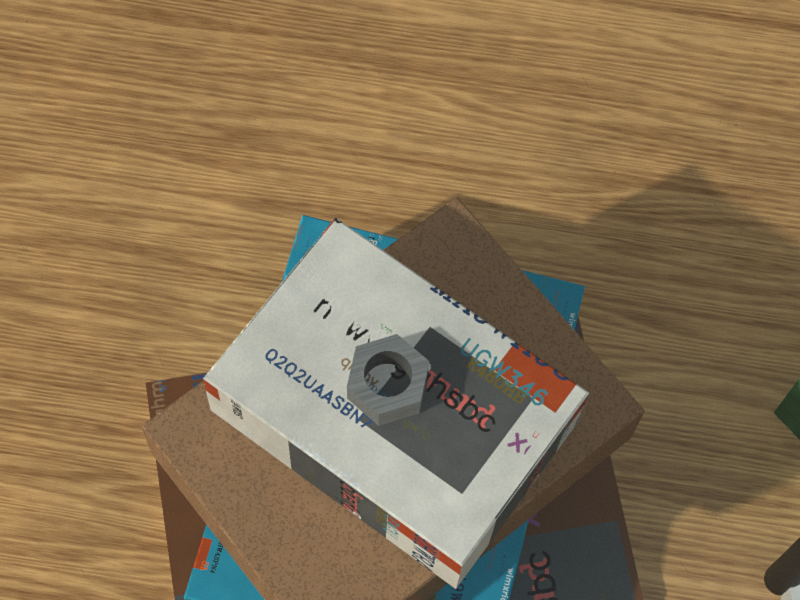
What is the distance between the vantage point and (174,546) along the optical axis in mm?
727

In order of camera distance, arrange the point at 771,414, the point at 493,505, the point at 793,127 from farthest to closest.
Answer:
the point at 793,127
the point at 771,414
the point at 493,505

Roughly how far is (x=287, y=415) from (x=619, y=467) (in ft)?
0.65

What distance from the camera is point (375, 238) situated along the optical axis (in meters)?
0.72

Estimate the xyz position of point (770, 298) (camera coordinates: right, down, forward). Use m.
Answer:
(0.164, -0.001, 0.785)

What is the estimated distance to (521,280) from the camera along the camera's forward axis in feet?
2.21

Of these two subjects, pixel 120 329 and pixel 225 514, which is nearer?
pixel 225 514

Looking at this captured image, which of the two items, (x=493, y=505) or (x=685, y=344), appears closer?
(x=493, y=505)

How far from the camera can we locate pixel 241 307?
2.549 ft

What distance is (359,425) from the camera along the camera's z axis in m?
0.61

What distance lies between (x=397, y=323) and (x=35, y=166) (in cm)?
24.9

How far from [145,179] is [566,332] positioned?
231mm

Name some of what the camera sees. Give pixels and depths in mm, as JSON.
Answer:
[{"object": "box", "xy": [413, 461], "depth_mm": 606}]

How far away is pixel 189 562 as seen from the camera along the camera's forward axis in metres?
0.72

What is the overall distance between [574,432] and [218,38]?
0.935 feet

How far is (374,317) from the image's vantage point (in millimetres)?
625

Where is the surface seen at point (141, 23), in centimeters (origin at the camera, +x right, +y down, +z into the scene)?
(-12.1, -12.9, 82.6)

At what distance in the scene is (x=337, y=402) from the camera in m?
0.61
